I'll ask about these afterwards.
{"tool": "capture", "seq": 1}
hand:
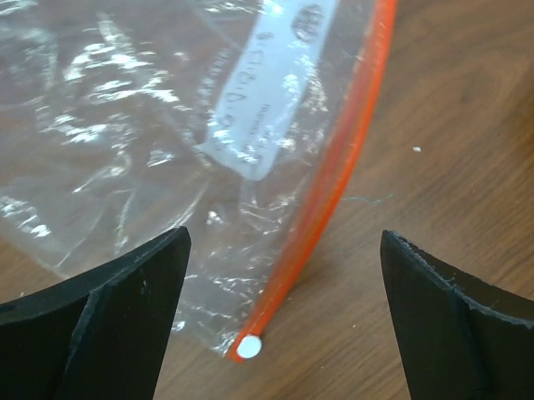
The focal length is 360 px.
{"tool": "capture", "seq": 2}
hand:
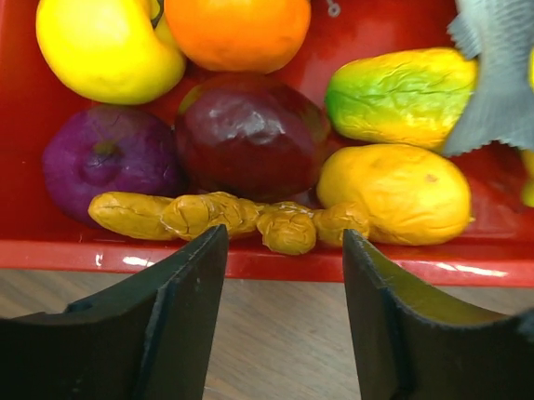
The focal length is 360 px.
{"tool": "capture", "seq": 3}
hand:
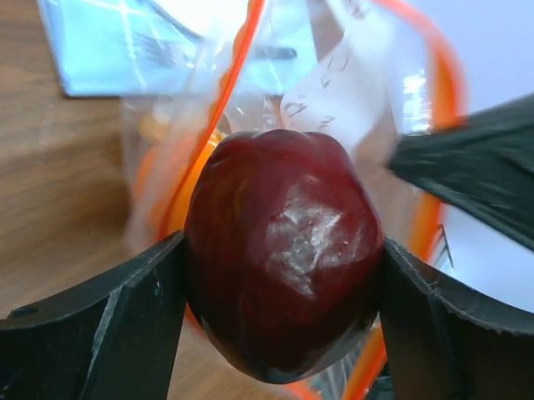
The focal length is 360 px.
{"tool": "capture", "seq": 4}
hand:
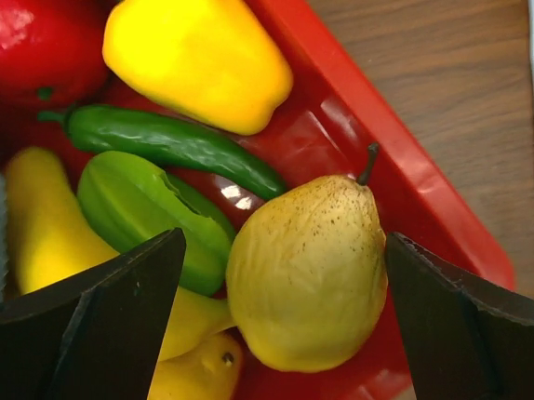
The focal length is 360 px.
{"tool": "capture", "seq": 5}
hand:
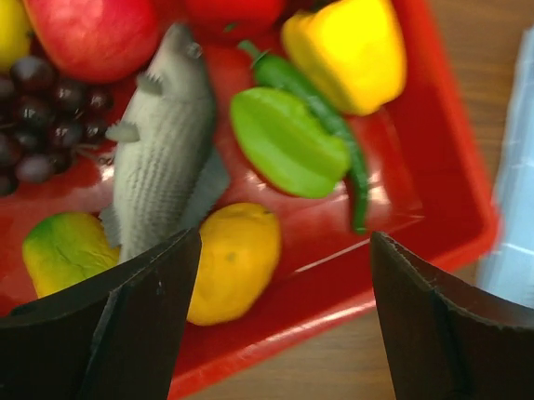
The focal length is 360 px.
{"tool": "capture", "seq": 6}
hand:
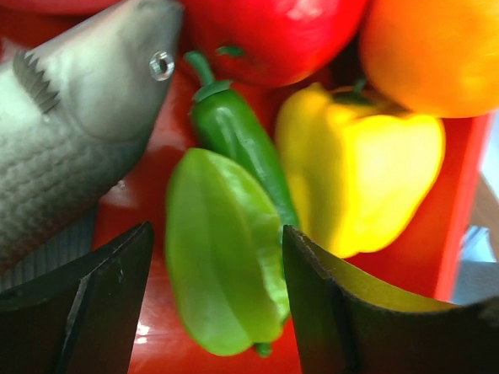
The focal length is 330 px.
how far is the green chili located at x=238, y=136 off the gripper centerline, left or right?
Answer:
right 10 millimeters
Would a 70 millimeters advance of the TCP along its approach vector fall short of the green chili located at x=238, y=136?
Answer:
nope
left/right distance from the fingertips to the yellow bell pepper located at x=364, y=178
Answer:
right 66 millimeters
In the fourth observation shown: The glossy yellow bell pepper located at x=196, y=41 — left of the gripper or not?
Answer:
yep
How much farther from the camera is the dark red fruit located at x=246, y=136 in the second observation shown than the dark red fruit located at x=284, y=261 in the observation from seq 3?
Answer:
66 millimeters
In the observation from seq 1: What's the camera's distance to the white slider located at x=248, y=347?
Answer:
234 millimeters
